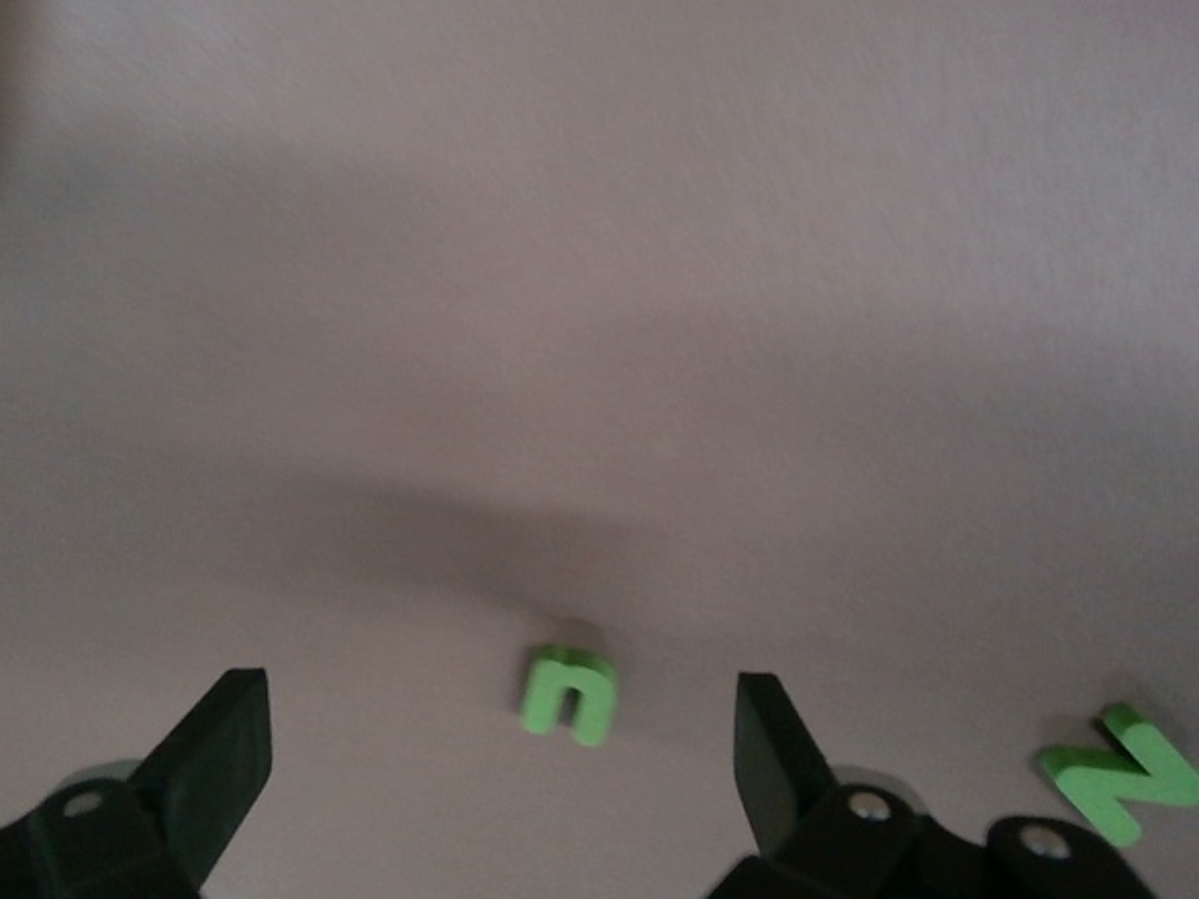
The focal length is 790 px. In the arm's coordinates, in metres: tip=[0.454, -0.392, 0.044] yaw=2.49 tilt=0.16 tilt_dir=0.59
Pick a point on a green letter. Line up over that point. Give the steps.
Green letter: pixel (560, 669)
Where the gripper would land: (523, 600)
Offset right in the picture ~ 0.010 m
Offset up in the picture ~ -0.018 m
Picture right, in the arm's axes = (cos(yaw), sin(yaw)) = (cos(2.49), sin(2.49)) = (-0.795, 0.606)
Picture up, in the arm's axes = (-sin(yaw), cos(yaw)) = (-0.606, -0.795)
Move = offset right * picture right + offset up * picture up = 0.010 * (-0.795, 0.606) + (-0.018) * (-0.606, -0.795) = (0.003, 0.020) m
Target = tip + move = (0.454, -0.392) + (0.003, 0.020) = (0.457, -0.372) m
Length of the move = sqrt(0.003**2 + 0.020**2) = 0.02022 m
Lined up before moving (within 0.02 m)? 0.02022 >= 0.02, so no
